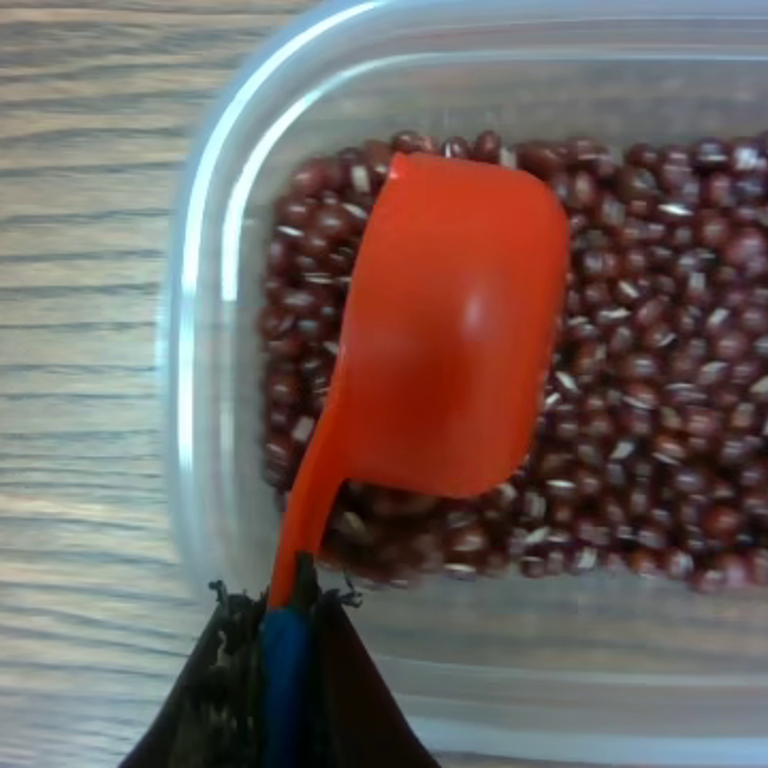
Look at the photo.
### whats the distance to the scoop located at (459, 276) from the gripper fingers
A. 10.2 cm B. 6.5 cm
B.

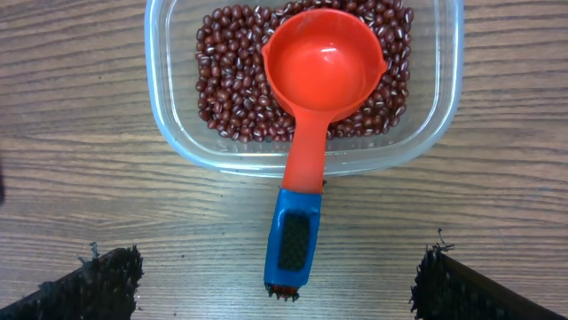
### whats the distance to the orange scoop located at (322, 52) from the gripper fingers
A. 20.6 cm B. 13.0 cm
B.

